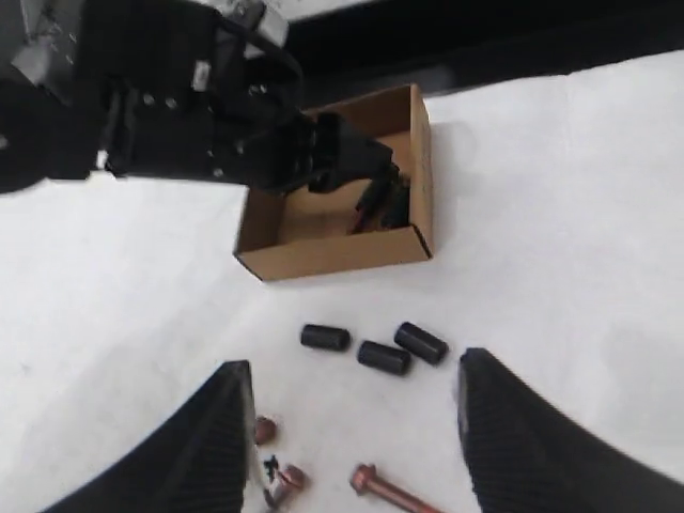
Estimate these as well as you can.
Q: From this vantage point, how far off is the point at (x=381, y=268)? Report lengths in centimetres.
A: 40.7 centimetres
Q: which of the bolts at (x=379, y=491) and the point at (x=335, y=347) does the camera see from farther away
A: the point at (x=335, y=347)
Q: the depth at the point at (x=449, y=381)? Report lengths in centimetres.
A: 33.8 centimetres
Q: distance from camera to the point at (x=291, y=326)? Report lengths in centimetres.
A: 40.9 centimetres
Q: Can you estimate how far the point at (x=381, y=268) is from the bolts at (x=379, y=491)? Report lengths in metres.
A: 0.158 metres
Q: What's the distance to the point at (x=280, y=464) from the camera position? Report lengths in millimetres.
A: 350 millimetres
